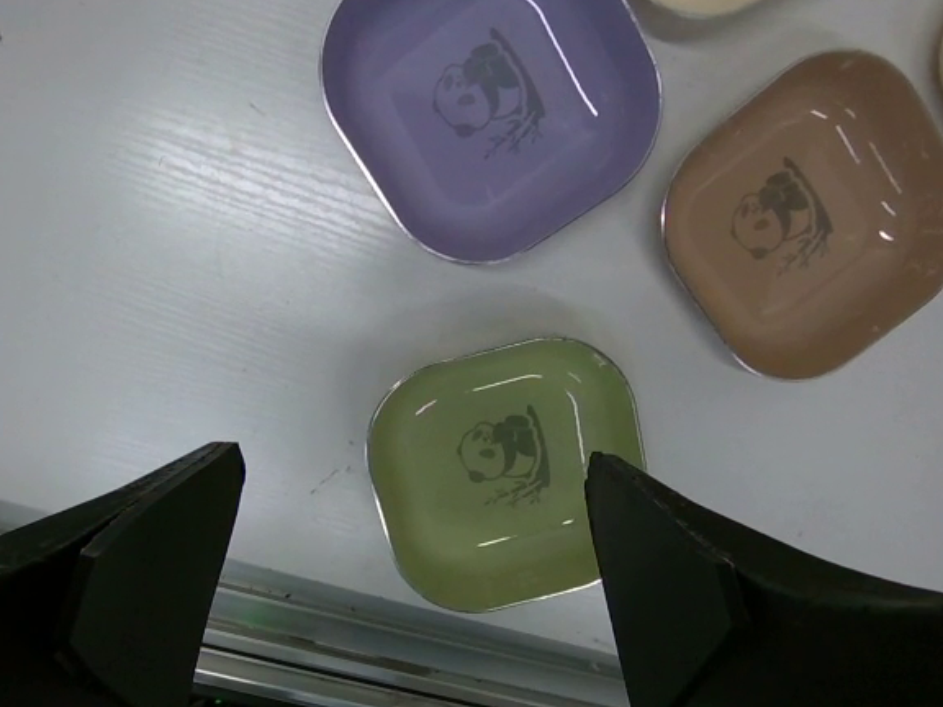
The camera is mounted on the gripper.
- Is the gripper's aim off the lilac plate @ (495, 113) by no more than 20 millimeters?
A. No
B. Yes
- A.
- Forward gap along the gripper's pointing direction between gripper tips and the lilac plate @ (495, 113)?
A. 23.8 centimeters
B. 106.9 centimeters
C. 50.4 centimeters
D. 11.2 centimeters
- A.
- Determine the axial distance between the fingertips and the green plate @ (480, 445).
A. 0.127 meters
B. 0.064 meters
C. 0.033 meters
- A.
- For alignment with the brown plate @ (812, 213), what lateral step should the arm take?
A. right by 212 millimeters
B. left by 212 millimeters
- A.
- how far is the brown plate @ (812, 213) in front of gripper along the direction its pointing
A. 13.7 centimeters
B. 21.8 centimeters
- B.
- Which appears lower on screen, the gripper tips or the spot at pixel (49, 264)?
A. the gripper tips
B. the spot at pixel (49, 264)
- A.
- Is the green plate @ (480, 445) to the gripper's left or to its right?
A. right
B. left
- A.
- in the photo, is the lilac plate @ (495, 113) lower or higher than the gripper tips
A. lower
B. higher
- B.
